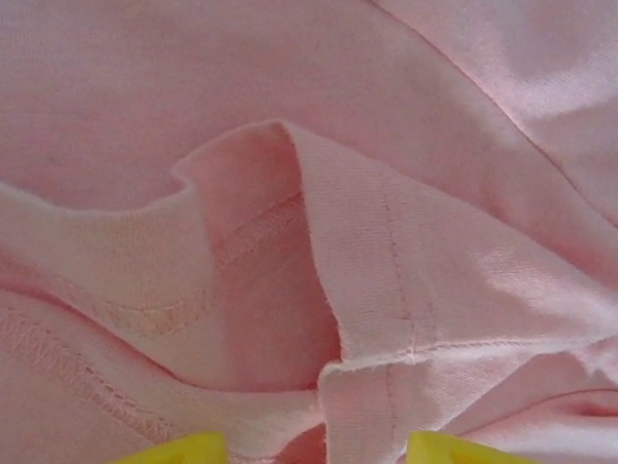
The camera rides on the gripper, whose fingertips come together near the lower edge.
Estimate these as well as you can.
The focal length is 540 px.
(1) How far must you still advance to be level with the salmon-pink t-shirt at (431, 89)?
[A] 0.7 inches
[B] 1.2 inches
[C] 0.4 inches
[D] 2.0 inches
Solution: D
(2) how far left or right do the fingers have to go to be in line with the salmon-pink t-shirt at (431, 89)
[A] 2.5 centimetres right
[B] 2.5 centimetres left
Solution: A
